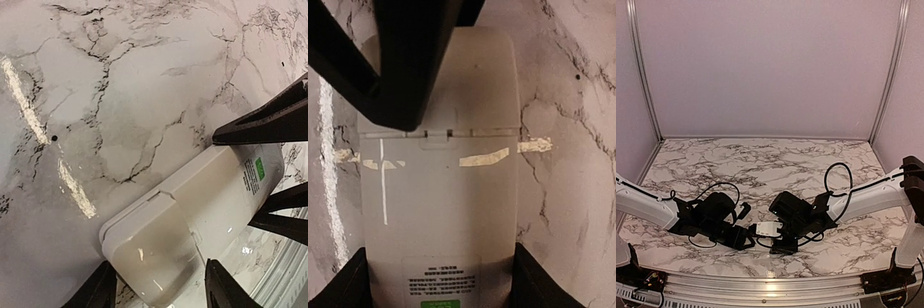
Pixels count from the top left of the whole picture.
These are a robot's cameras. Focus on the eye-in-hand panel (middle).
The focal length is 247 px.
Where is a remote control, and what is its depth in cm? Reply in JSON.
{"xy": [440, 201], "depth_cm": 7.8}
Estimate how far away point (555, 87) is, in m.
0.104
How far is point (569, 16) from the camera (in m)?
0.107
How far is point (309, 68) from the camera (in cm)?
9.4
